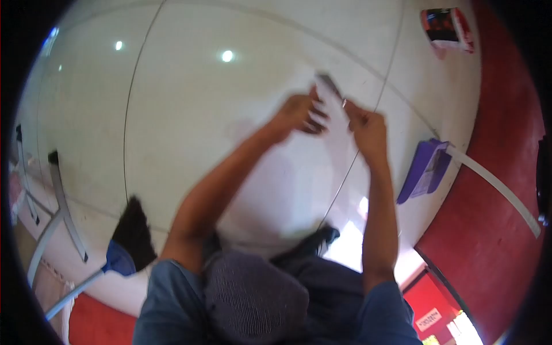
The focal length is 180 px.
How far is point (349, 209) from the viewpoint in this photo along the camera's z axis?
0.554m

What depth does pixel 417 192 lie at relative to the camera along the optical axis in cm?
67.5

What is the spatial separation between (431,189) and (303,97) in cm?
93.2

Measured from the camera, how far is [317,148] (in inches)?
16.59

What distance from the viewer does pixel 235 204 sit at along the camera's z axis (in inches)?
18.34

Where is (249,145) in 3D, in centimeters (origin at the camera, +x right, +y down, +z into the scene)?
(-5.1, -5.6, 28.2)

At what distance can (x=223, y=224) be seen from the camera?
48.2cm

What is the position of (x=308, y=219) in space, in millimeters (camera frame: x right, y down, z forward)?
(87, 125, 546)

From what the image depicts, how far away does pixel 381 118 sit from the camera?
25.7 cm

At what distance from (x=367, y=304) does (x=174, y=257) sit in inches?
13.42

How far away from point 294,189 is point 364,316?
1.172ft

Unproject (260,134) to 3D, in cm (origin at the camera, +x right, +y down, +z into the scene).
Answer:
(-3.3, -7.4, 27.9)

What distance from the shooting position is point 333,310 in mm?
320

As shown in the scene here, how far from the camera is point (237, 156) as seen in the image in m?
0.286

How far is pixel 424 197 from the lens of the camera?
0.724m
